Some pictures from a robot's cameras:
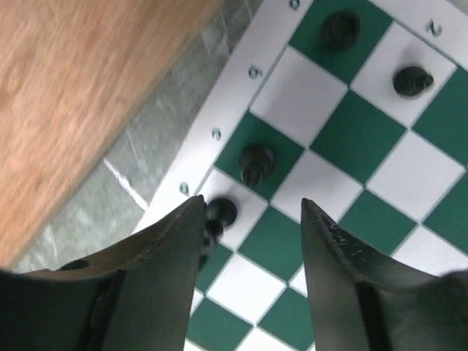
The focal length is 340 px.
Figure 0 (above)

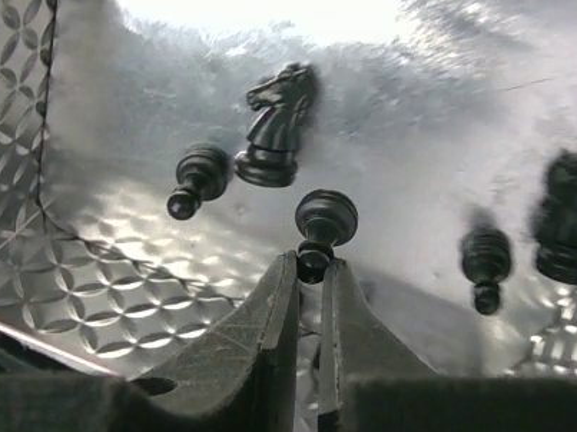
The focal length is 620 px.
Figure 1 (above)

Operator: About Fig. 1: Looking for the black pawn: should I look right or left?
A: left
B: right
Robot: A
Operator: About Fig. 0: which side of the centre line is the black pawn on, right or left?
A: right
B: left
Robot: A
